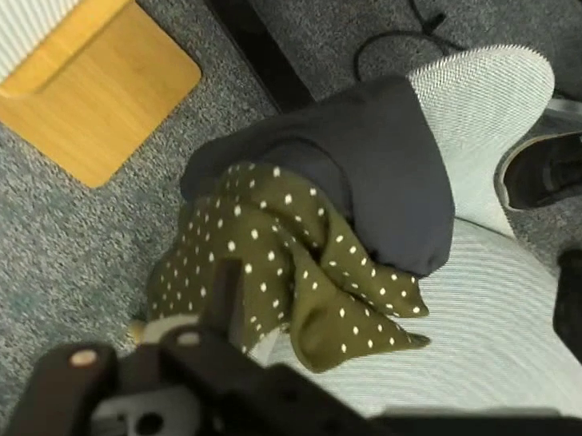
Prompt: From where this photo was taken, how far away is the dark cloth at (x=368, y=164)? Roughly is fine. Don't use digits.
Response: Thirty-two centimetres

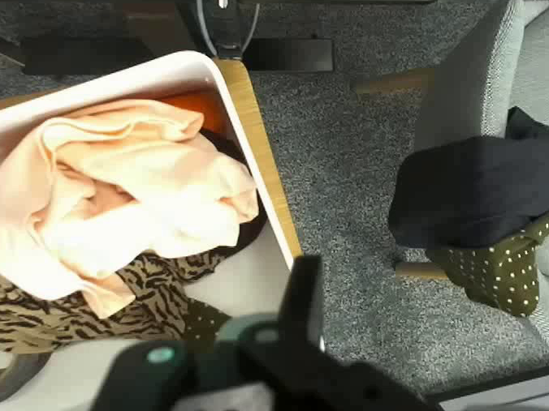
Prompt: From where this photo was taken, how far away is point (x=75, y=334)? Roughly is fine. Don't use digits.
Response: Sixty centimetres

